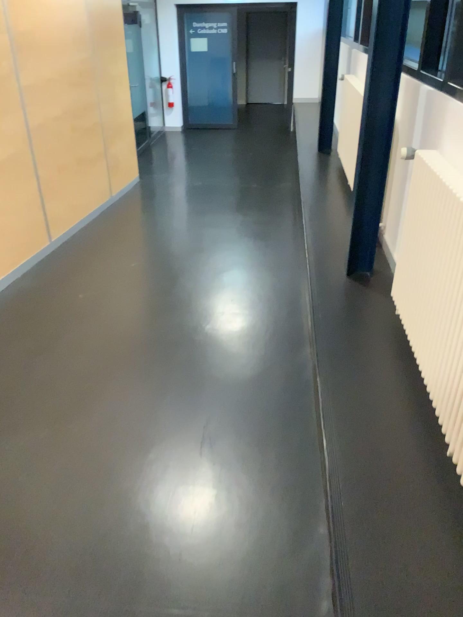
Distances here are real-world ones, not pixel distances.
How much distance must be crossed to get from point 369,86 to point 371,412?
70.1 inches

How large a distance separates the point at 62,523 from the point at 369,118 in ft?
8.16

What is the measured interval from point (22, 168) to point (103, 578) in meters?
2.92

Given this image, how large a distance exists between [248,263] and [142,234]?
1.22 meters

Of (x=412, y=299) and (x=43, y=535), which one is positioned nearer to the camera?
(x=43, y=535)

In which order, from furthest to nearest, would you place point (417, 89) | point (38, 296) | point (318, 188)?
point (318, 188), point (38, 296), point (417, 89)

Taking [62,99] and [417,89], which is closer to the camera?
[417,89]

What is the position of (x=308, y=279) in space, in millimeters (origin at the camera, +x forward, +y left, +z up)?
(3361, -510, 145)

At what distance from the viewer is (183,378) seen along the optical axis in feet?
8.18

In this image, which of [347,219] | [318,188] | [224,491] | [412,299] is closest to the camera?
[224,491]

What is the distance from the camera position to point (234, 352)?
2717 mm

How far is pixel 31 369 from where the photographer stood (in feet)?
8.48

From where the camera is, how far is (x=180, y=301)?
10.9ft

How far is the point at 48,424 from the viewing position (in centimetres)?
218

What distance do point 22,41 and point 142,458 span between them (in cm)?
305

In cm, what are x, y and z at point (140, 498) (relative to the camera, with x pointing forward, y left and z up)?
(178, 31, -68)

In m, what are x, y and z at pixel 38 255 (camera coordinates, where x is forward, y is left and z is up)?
(4.05, 1.51, 0.36)

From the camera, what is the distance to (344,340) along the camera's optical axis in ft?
8.31

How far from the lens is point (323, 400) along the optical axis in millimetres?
2184

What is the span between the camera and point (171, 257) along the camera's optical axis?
4.05m

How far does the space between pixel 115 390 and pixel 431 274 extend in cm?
149

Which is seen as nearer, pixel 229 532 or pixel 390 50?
pixel 229 532

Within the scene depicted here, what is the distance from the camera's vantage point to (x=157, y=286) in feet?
11.6
